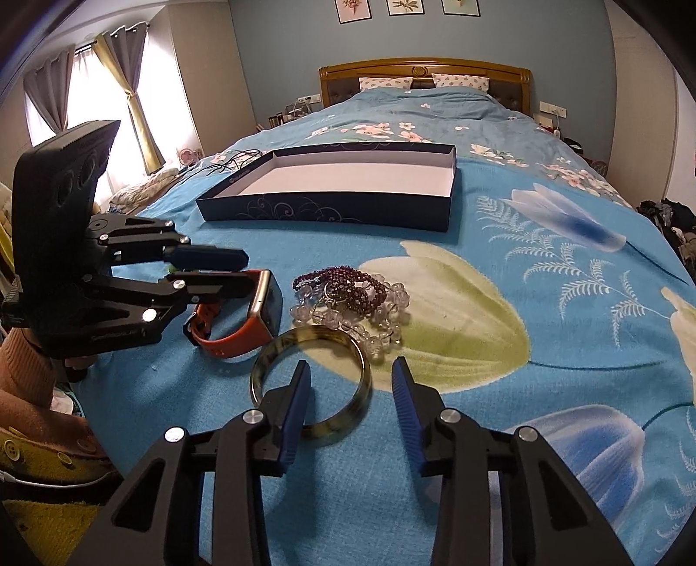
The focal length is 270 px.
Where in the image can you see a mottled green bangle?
(270, 353)

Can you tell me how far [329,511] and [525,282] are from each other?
178mm

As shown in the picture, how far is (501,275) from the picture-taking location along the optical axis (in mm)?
163

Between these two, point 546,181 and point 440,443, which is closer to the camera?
point 440,443

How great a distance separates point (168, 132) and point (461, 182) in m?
2.80

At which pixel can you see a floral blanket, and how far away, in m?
[544,331], 0.125 m

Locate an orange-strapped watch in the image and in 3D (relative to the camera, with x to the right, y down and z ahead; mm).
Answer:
[257, 313], at (-49, 6, 137)

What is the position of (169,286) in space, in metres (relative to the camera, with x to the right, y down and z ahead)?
(-0.096, -0.008, 0.120)

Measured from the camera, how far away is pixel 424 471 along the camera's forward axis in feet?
0.21

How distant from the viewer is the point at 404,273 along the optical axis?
0.18 m

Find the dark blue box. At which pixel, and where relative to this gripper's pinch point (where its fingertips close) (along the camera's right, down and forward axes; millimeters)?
(326,211), offset (-22, -118, 103)

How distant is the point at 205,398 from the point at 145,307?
0.201ft

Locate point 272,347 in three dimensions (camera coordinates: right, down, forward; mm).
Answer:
(-43, 26, 144)

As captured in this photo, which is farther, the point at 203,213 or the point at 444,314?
the point at 203,213

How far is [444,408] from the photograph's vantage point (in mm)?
86

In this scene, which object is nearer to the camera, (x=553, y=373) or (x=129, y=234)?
(x=553, y=373)

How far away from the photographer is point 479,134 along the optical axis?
814 mm

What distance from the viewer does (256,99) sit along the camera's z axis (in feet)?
7.14

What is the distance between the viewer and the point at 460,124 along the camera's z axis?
938 millimetres

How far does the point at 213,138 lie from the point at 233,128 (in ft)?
0.93

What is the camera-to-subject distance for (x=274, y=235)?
24.0cm
